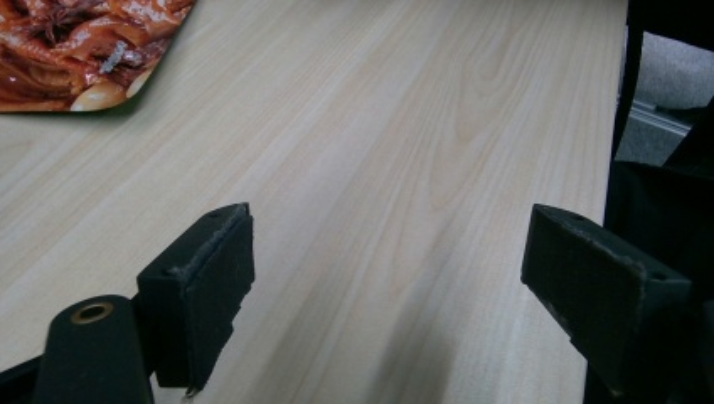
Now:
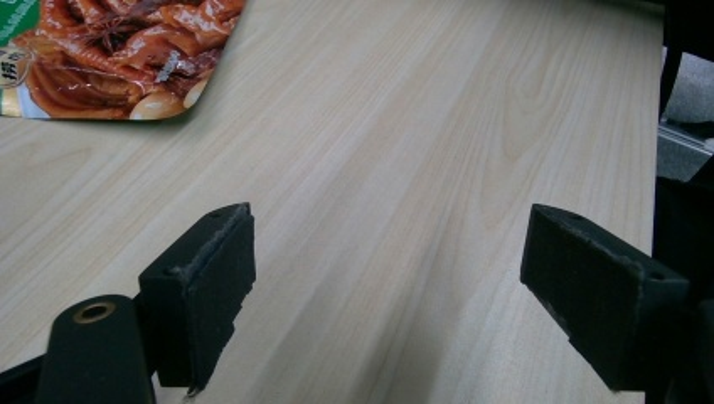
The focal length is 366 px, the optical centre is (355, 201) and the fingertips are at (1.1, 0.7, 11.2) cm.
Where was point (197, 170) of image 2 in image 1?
[141, 160]
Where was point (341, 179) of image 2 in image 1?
[287, 165]
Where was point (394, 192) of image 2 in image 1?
[340, 177]
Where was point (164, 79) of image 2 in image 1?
[108, 70]
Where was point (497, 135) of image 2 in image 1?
[451, 117]
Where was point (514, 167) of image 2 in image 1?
[466, 149]
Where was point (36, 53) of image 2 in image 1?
out of view
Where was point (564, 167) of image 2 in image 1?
[518, 147]
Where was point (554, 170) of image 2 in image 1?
[508, 151]
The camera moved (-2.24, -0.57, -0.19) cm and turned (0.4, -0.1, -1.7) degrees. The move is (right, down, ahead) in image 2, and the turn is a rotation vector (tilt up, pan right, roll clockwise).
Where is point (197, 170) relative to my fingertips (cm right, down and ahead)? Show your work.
Same point in image 1: (141, 160)
Lens distortion: small
Corrected for the turn = (141, 160) rotated by (-0.4, 0.1, 1.7) degrees = (143, 156)
Shift in x = 143 − 197 = -54 px
Pixels from centre = 143 − 355 = -212 px
Depth = (focal length × move right − pixels from centre × move ahead) ÷ shift = (366 × (-2.24) − (-212) × (-0.19)) ÷ (-54) = (-819.84 − 40.28) ÷ (-54) = -860.12 ÷ (-54) = 15.9 cm
Right of the camera = (x − centre x) × depth ÷ focal length = (197 − 355) × 15.9 ÷ 366 = -6.9 cm
Down from the camera = (y − centre y) × depth ÷ focal length = (170 − 201) × 15.9 ÷ 366 = -1.3 cm
Offset = (right, down, depth) − fingertips = (-6.9, -1.3, 15.9) − (1.1, 0.7, 11.2) = (-8.0, -2.0, 4.7) cm
Between the fingers? no
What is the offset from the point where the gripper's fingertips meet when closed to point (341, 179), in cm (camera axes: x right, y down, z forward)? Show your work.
Same point in image 1: (287, 165)
Lens distortion: small
Corrected for the turn = (287, 165) rotated by (-0.4, 0.1, 1.7) degrees = (289, 166)
Shift in x = 289 − 341 = -52 px
Pixels from centre = 289 − 355 = -66 px
Depth = (focal length × move right − pixels from centre × move ahead) ÷ shift = (366 × (-2.24) − (-66) × (-0.19)) ÷ (-52) = (-819.84 − 12.54) ÷ (-52) = -832.38 ÷ (-52) = 16.0 cm
Right of the camera = (x − centre x) × depth ÷ focal length = (341 − 355) × 16.0 ÷ 366 = -0.6 cm
Down from the camera = (y − centre y) × depth ÷ focal length = (179 − 201) × 16.0 ÷ 366 = -1.0 cm
Offset = (right, down, depth) − fingertips = (-0.6, -1.0, 16.0) − (1.1, 0.7, 11.2) = (-1.7, -1.7, 4.8) cm
Between the fingers? no
